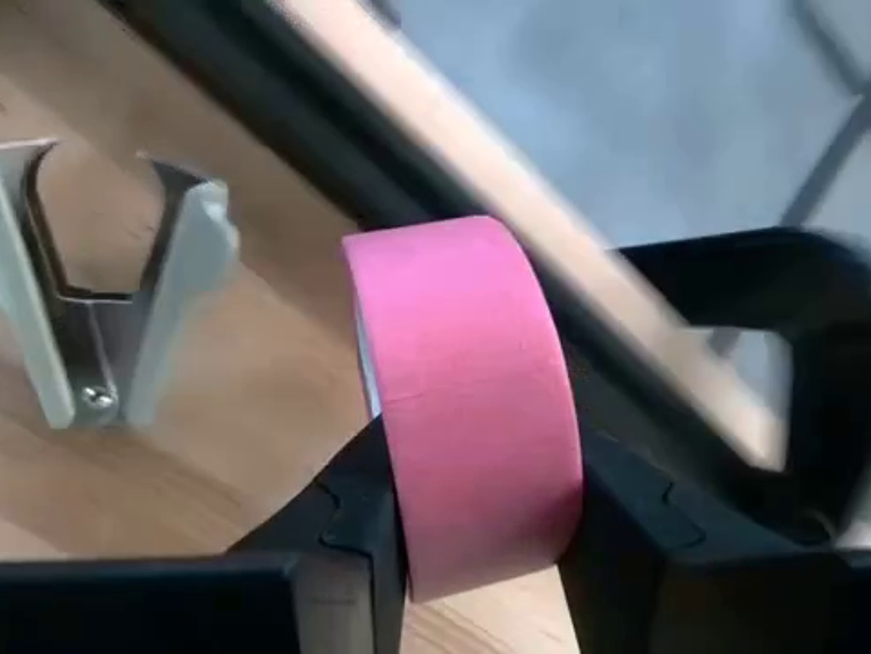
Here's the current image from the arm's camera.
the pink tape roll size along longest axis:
2 inches.
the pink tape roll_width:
1 inch.
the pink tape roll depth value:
3 inches.
